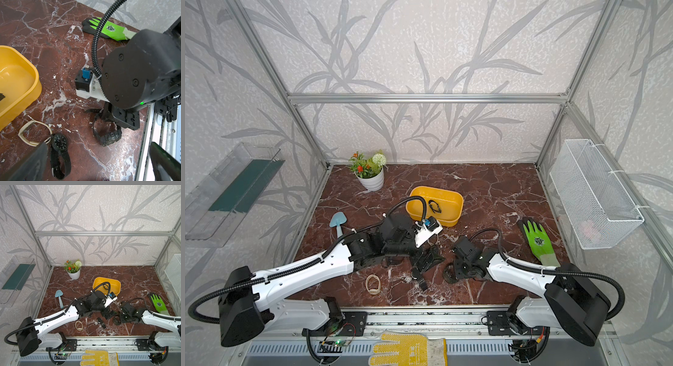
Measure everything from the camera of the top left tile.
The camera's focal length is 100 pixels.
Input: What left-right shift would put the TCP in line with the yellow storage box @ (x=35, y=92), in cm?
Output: My estimate is 15.6 centimeters to the left.
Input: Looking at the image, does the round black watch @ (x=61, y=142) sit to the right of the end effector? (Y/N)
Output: N
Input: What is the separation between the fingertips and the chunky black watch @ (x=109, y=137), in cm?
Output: Around 14.3 centimeters, I'd say.
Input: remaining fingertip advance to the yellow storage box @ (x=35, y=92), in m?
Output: Approximately 0.157 meters.
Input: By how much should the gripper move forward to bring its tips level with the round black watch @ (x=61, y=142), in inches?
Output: Approximately 3.8 inches.
